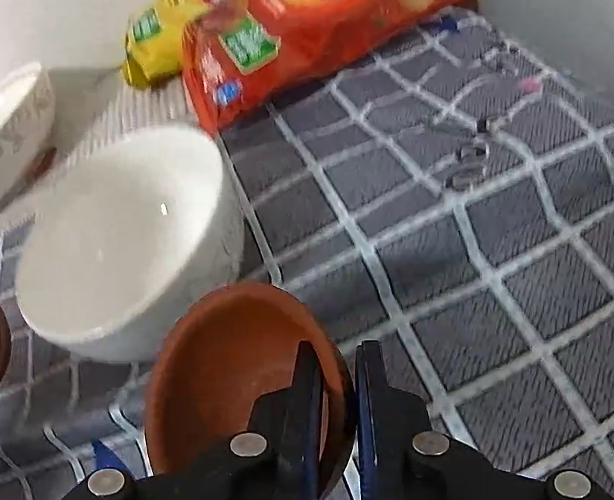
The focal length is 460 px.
Between pixel (440, 81) and pixel (472, 325), the nearer to the camera turns out to be pixel (472, 325).
Pixel (385, 293) sits 0.19 m from the camera.
From the lens, pixel (196, 280) is about 0.17 m away.
The range from the camera to pixel (523, 378) is 0.15 m.
Pixel (565, 418) appears at a camera distance of 0.14 m.
From pixel (385, 293) to pixel (472, 325) it is 0.04 m.
The camera is separated from pixel (597, 146) by 0.19 m.
